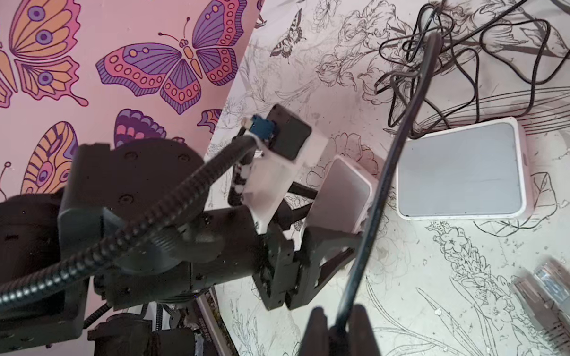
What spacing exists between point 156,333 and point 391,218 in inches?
14.33

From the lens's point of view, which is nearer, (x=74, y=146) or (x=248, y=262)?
(x=248, y=262)

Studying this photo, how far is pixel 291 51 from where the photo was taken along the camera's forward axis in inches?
19.54

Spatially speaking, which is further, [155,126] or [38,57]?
[155,126]

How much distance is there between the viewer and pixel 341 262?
30.0cm

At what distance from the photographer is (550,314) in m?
0.189

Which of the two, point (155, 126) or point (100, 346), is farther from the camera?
point (155, 126)

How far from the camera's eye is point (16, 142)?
0.595 meters

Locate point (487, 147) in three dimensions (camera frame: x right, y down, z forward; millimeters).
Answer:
(154, -21, 221)

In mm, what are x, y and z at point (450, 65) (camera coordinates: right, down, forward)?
(159, -101, 277)

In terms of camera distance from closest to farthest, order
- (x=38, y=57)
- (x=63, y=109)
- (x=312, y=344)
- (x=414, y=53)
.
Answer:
1. (x=312, y=344)
2. (x=414, y=53)
3. (x=38, y=57)
4. (x=63, y=109)

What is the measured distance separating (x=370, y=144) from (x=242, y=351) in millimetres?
306

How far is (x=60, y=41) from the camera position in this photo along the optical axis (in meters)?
0.559

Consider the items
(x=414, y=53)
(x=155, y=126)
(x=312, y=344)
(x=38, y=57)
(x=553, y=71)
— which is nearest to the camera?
(x=312, y=344)

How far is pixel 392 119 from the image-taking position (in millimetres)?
320

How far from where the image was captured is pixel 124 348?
0.443 meters

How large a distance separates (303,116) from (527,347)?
1.093 ft

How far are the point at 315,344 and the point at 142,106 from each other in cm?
65.8

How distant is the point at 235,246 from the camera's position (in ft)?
0.862

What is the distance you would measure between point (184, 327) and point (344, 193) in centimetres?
33.4

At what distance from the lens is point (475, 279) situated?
236 mm

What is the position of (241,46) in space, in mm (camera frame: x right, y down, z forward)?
(-90, -269, 693)

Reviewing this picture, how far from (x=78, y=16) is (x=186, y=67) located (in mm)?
177
